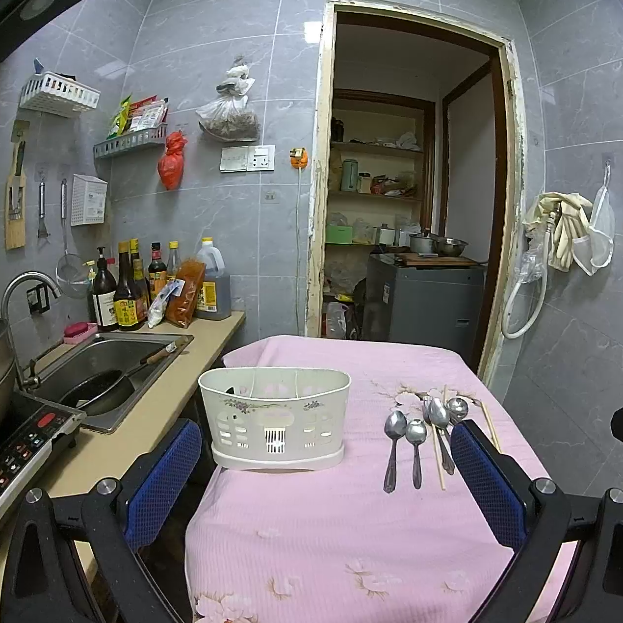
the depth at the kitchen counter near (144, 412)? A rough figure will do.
0.45 metres

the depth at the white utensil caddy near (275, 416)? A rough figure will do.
0.34 metres

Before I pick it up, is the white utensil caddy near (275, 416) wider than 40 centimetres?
no

